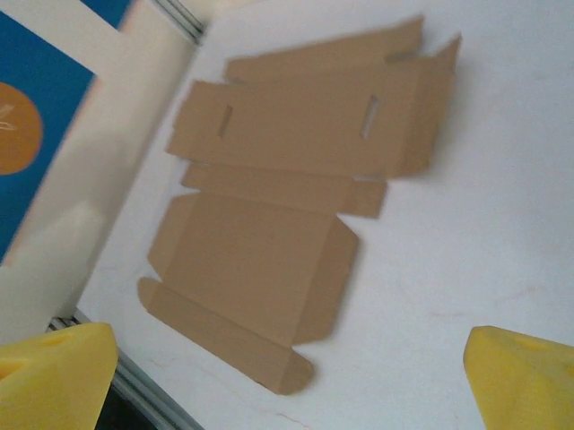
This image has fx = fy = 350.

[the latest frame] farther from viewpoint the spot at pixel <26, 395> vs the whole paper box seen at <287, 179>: whole paper box seen at <287, 179>
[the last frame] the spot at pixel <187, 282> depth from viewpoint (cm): 52.5
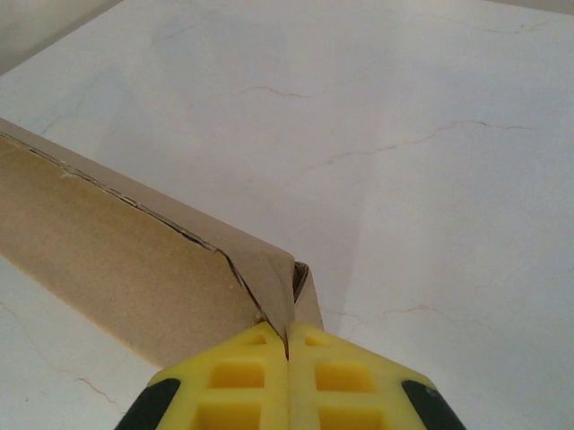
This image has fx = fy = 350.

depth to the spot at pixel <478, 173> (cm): 32.6
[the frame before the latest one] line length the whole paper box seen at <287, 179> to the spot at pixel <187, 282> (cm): 21.4
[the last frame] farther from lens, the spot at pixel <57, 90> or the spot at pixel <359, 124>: spot at pixel <57, 90>
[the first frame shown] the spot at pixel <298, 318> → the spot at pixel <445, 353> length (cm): 15.6
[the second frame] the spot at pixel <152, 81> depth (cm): 48.7
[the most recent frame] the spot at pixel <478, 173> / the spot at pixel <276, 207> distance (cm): 19.1
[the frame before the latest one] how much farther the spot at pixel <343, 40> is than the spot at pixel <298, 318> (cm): 11.6
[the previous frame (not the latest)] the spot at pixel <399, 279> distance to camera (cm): 35.0
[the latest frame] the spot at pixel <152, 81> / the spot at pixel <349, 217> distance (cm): 35.0
